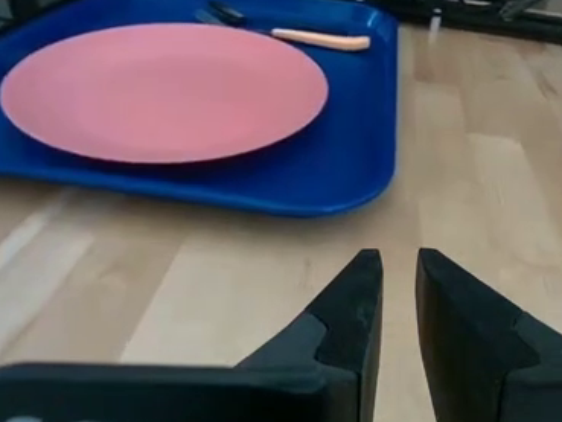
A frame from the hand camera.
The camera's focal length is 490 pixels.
fingertip plane to the coral-pink round plate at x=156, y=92 (inches) = 13
the coral-pink round plate lateral side relative to the gripper = left
